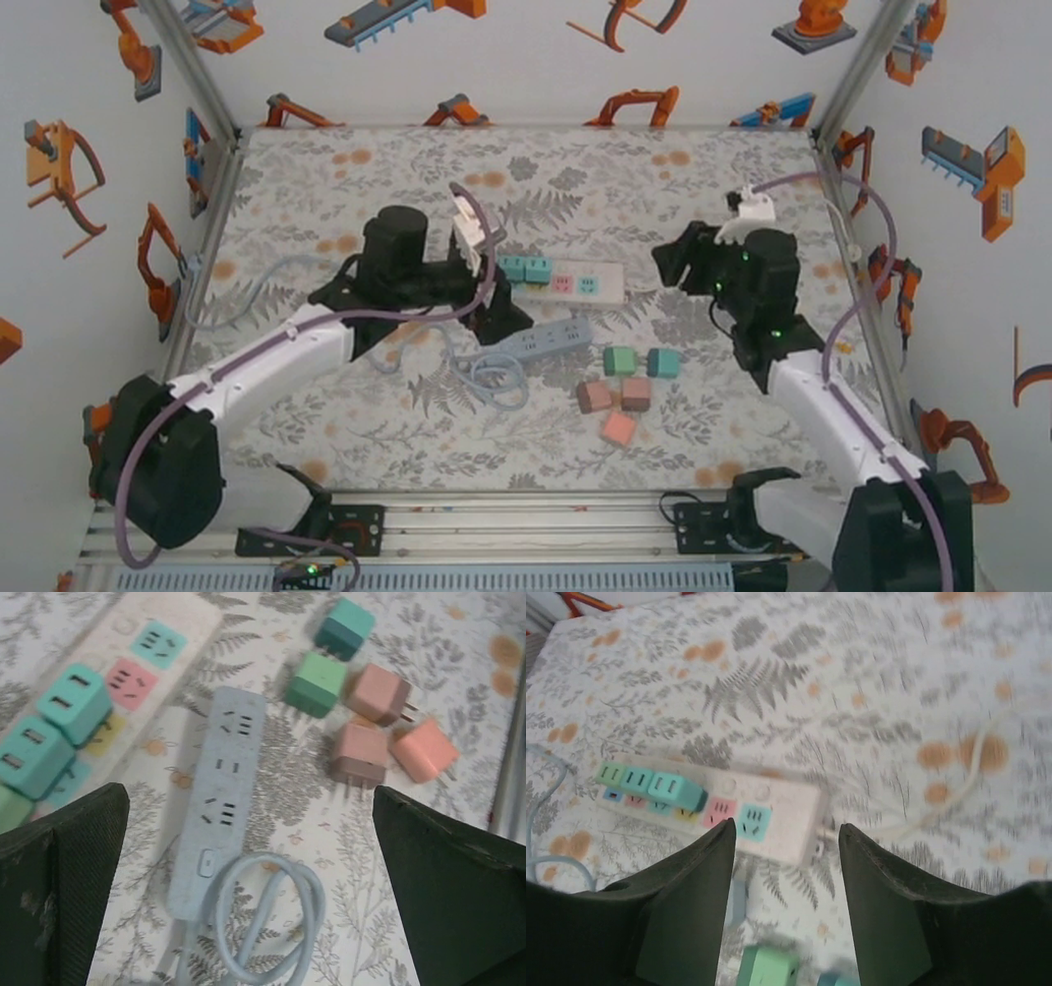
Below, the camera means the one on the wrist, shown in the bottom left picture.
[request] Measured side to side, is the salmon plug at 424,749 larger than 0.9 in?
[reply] Yes
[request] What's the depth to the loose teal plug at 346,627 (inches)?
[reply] 14.1 in
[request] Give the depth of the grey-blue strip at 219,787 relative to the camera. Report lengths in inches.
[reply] 11.5 in
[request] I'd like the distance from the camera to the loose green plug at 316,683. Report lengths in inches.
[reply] 13.2 in
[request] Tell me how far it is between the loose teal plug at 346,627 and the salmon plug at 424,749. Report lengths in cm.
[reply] 12.7 cm
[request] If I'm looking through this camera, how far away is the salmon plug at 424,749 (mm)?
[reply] 335 mm
